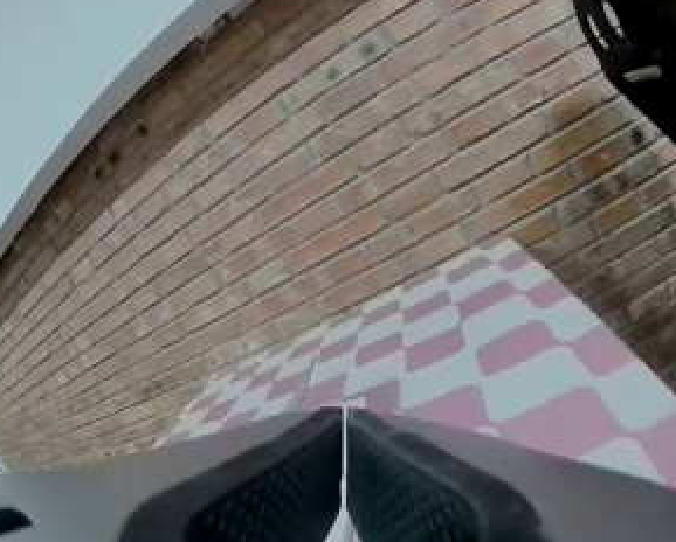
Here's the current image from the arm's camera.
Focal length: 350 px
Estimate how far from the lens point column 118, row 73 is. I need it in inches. That's 22.8 inches.
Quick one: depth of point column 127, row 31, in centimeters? The camera is 55.0 centimeters from point column 127, row 31.
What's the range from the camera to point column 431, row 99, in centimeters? Somewhere near 60.8 centimeters.
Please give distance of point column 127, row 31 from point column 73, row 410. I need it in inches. Around 52.6 inches, point to point.
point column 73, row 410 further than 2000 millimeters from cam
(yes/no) no
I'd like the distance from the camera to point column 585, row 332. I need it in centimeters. Point column 585, row 332 sits about 29.9 centimeters away.
